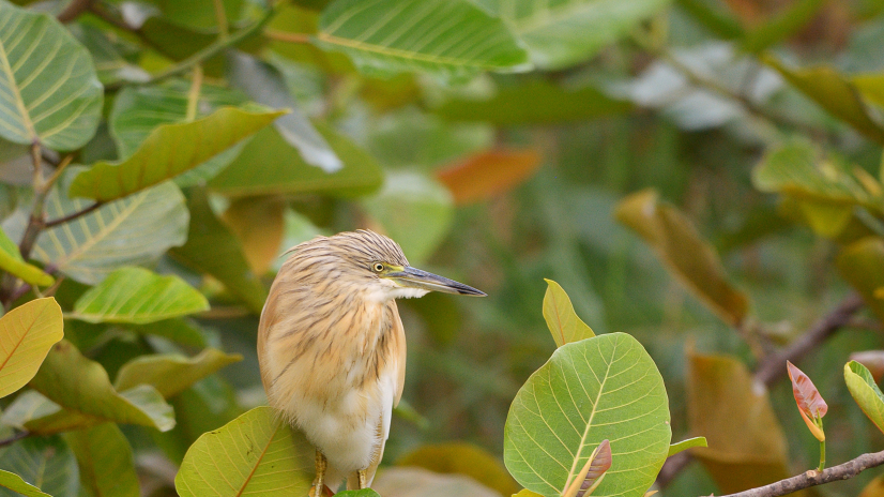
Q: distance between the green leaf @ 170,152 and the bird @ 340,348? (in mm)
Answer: 188
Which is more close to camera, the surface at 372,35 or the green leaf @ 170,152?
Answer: green leaf @ 170,152
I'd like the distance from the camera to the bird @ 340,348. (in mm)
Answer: 947
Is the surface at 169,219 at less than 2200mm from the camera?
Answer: yes
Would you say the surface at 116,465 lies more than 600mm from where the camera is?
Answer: yes
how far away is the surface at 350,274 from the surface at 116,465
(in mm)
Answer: 235
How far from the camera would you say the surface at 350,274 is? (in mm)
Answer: 987
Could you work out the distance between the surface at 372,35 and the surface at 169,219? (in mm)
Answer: 244
